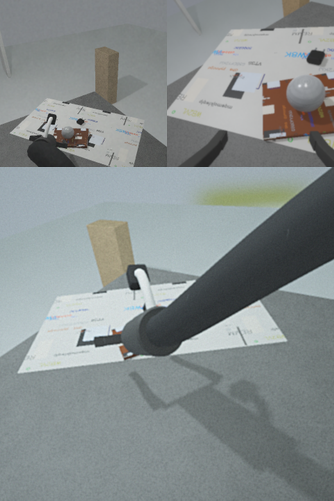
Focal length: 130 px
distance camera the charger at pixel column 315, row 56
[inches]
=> 10.1 in
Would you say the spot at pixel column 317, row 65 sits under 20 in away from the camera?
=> yes
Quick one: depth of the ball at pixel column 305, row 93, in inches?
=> 6.2 in
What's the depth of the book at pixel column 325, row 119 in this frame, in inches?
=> 6.9 in
